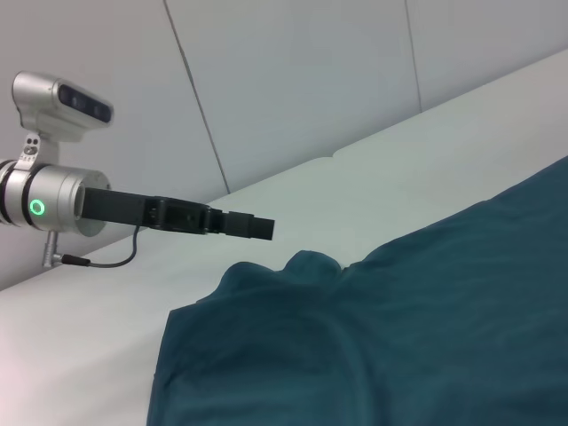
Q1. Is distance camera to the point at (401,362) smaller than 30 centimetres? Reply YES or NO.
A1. NO

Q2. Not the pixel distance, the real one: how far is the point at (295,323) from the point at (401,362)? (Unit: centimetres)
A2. approximately 11.8 centimetres

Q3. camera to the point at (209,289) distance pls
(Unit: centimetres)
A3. approximately 61.8 centimetres

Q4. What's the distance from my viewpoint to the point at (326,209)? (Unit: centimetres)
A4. approximately 72.4 centimetres

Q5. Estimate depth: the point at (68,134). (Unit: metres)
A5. approximately 0.468 metres

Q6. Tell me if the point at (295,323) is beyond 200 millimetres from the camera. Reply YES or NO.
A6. YES

